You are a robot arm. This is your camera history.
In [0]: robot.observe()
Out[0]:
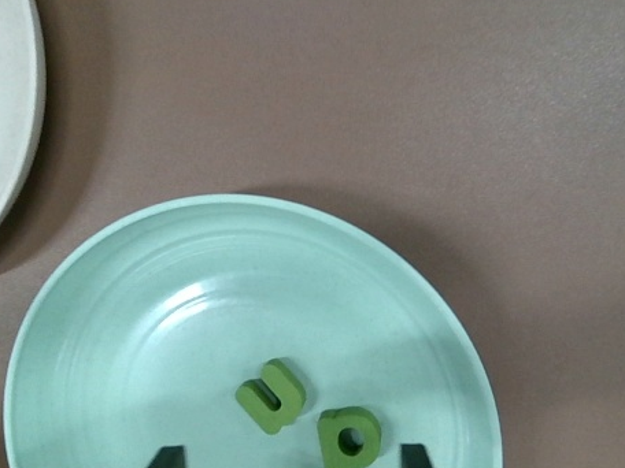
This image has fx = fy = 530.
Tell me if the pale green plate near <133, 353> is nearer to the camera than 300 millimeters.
yes
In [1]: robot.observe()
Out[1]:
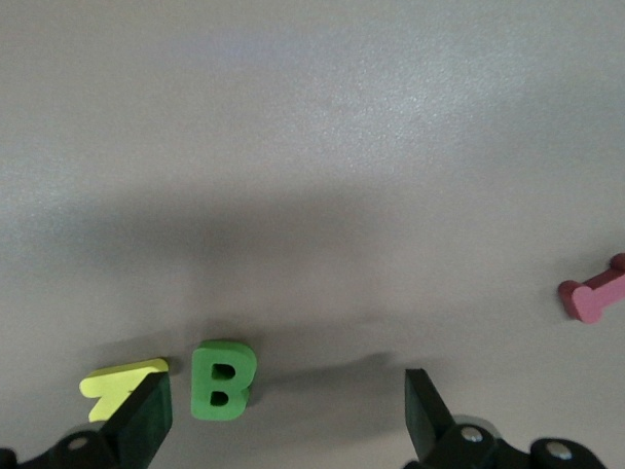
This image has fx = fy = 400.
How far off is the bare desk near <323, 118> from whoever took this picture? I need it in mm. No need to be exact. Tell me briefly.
149 millimeters, roughly.
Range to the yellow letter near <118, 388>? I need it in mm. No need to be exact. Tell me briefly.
161 millimeters or so.
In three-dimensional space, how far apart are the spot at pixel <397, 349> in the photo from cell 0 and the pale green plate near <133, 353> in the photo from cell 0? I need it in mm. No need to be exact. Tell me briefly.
Around 113 millimeters.
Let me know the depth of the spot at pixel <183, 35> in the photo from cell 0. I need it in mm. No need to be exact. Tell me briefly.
218 millimeters.
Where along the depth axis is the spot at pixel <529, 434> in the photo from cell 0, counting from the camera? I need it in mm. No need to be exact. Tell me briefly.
Maybe 204 millimeters.
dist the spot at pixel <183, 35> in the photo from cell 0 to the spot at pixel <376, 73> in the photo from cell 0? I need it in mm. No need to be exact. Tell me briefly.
Somewhere around 78 millimeters.
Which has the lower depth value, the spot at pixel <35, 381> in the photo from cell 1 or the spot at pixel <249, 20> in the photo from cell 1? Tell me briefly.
The spot at pixel <249, 20> in the photo from cell 1, I think.
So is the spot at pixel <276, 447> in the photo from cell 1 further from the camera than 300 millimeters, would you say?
no
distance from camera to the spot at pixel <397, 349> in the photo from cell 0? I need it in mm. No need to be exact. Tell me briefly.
Around 204 millimeters.
